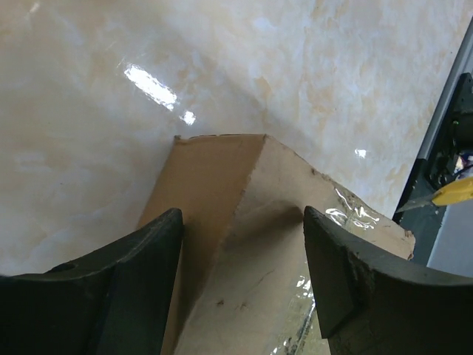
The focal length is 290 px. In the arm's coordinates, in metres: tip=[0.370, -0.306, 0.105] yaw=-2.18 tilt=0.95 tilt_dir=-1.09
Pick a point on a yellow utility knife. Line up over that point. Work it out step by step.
Yellow utility knife: at (459, 191)
Spot straight below the gripper: (242, 215)
Offset right in the picture ~ 0.102 m
Offset up in the picture ~ 0.010 m
Picture right, in the arm's axes = (cos(yaw), sin(yaw)) = (cos(-2.18), sin(-2.18)) = (-0.572, -0.820)
Picture up, in the arm's axes = (-sin(yaw), cos(yaw)) = (0.820, -0.572)
Move = offset right * picture right + offset up * picture up = 0.102 * (-0.572, -0.820) + 0.010 * (0.820, -0.572) = (-0.050, -0.089) m
Goal = tip + move = (0.370, -0.306) + (-0.050, -0.089) = (0.320, -0.395) m
Length of the move = sqrt((-0.050)**2 + (-0.089)**2) = 0.102 m
Lined up already (within 0.02 m)? 0.102 >= 0.02, so no
